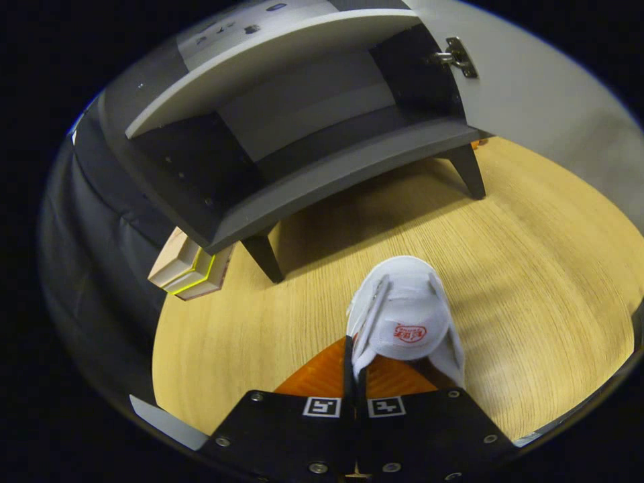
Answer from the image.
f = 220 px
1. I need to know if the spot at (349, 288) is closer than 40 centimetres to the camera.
yes
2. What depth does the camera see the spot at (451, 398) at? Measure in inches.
The camera is 2.1 inches from the spot at (451, 398).
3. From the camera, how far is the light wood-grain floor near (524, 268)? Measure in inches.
Roughly 6.0 inches.
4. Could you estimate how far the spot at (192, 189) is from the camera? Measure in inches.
Somewhere near 9.7 inches.
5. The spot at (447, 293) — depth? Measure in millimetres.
I'd say 186 millimetres.
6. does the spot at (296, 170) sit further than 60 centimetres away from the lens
no
